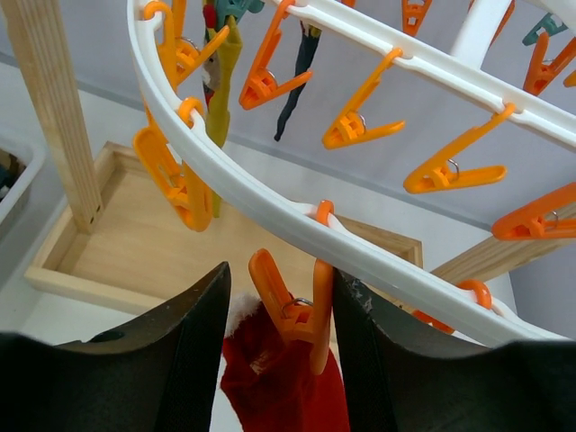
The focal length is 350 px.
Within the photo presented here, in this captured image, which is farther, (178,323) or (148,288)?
(148,288)

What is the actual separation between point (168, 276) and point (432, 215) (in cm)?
56.5

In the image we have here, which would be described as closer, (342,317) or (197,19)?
(342,317)

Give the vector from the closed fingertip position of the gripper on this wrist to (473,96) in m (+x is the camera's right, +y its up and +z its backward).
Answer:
(0.096, 0.081, -0.025)

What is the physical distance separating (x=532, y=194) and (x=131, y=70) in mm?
837

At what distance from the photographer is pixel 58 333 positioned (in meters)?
0.448

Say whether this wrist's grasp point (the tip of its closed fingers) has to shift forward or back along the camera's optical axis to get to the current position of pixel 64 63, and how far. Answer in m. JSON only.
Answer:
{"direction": "forward", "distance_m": 0.160}

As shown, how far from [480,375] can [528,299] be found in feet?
2.798

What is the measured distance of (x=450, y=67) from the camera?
17.4 cm

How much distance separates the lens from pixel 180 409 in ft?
0.249

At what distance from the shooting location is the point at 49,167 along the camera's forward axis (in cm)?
55.7

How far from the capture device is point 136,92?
67.5 cm

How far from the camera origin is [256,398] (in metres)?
0.142

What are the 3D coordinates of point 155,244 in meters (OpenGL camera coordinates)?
(-0.205, -0.039, -0.544)

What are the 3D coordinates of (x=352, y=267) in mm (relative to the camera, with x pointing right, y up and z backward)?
(20, -15, -111)

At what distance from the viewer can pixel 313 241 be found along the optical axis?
4.33 inches

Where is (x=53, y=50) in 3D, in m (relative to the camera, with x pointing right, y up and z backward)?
(-0.194, 0.139, -0.289)

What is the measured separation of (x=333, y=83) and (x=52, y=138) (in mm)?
425

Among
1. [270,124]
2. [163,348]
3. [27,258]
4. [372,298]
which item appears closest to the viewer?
[163,348]

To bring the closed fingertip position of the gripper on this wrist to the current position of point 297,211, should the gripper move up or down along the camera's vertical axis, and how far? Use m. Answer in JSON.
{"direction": "up", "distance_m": 0.023}

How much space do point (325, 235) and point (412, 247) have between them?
58.3 centimetres

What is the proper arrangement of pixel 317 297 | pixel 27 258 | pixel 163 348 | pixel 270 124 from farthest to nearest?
pixel 270 124 > pixel 27 258 > pixel 317 297 > pixel 163 348

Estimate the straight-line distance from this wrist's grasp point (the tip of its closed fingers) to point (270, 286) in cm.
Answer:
1.2

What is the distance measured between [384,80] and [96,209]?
492 mm

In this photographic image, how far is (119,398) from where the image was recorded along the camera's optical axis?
0.176ft

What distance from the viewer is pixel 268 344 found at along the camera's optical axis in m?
0.146

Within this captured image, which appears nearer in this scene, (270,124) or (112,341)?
(112,341)
